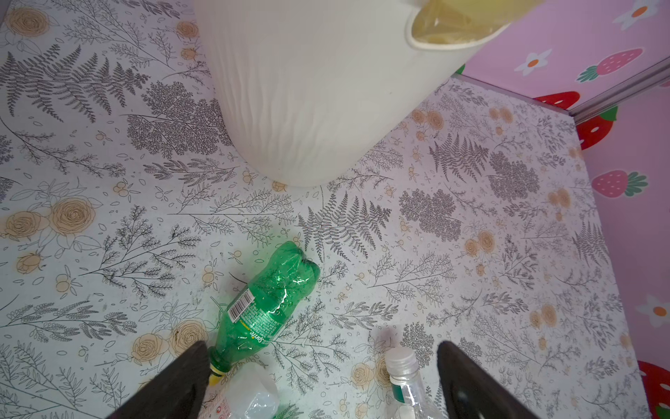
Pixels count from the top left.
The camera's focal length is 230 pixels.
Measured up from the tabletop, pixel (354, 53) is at 233 mm.
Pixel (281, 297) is 63 mm above the tabletop.
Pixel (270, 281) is 61 mm above the tabletop.
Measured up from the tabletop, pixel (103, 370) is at 0 mm.
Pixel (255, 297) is 59 mm above the tabletop.
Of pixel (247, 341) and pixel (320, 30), pixel (320, 30) is higher.
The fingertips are 228 mm off the tabletop.
